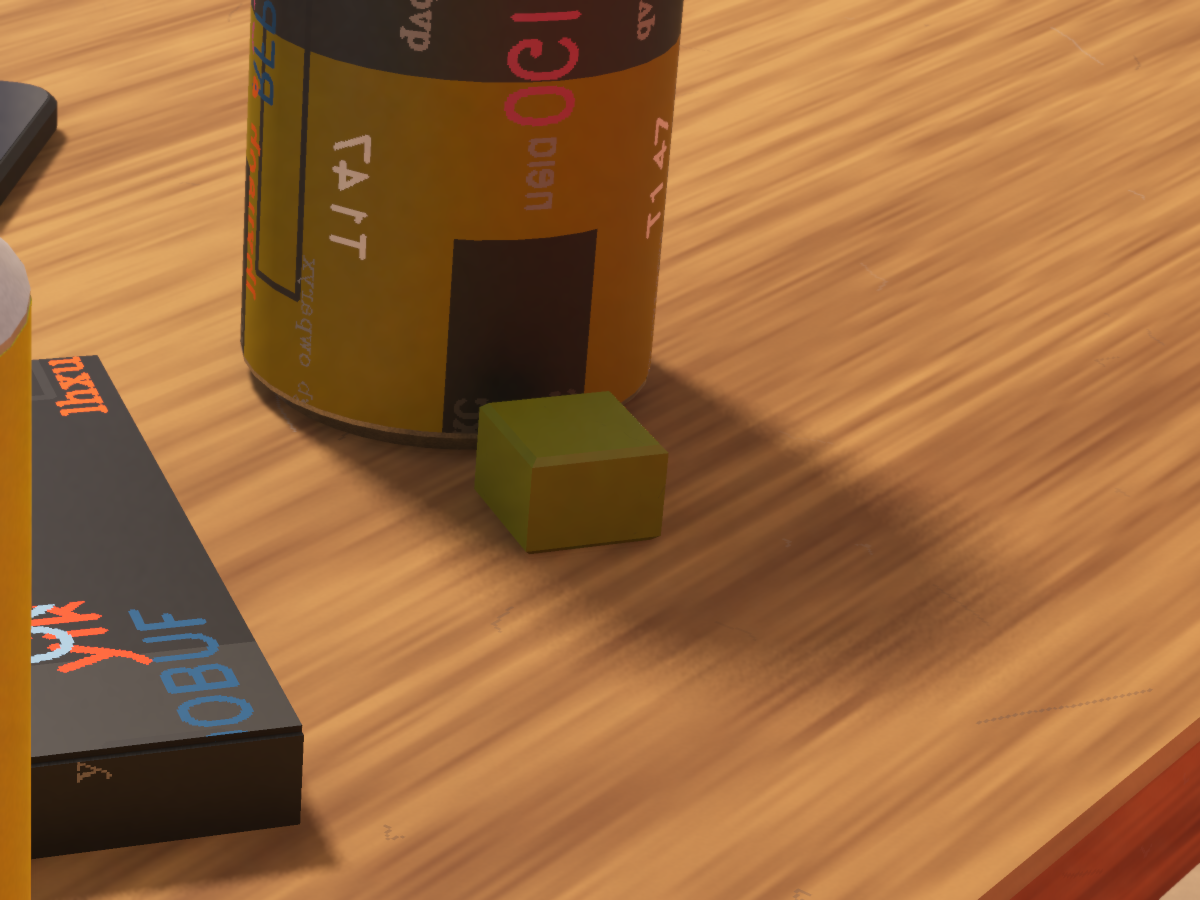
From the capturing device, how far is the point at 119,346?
1.906 ft

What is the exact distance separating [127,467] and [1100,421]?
0.18m

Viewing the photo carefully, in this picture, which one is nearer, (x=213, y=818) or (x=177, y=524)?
(x=213, y=818)

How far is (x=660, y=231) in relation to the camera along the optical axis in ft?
1.85

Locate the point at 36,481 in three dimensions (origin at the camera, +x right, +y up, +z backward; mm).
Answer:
(-87, -5, -495)

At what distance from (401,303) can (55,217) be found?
126 millimetres

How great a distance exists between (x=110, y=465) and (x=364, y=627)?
0.159 ft

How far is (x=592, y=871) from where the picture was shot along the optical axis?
43.5 centimetres

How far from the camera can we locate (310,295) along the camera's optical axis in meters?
0.54

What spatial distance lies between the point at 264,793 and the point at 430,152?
0.13m

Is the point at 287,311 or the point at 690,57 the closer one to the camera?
the point at 287,311

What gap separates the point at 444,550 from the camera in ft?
1.70

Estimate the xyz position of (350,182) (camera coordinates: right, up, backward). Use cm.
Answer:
(-4.1, 4.4, -53.1)

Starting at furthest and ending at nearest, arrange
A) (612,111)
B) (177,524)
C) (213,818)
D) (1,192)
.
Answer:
(1,192) → (612,111) → (177,524) → (213,818)

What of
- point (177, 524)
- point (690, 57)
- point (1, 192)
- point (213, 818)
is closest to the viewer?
point (213, 818)

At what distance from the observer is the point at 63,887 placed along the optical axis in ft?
1.38

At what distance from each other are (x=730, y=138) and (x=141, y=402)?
19.4 cm

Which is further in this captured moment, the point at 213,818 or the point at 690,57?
the point at 690,57

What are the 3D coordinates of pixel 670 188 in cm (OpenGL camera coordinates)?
(1.5, 5.5, -67.7)

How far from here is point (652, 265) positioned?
56.1cm

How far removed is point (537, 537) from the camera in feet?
1.69

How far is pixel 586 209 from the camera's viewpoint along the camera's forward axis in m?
0.54

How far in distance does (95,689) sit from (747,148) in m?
0.30
